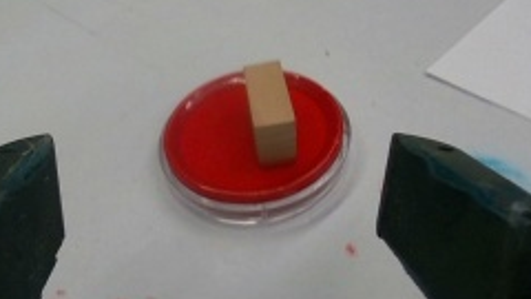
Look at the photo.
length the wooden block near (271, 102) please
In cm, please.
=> about 4.0 centimetres
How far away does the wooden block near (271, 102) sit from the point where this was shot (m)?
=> about 0.177 metres
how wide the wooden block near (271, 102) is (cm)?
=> about 1.4 centimetres
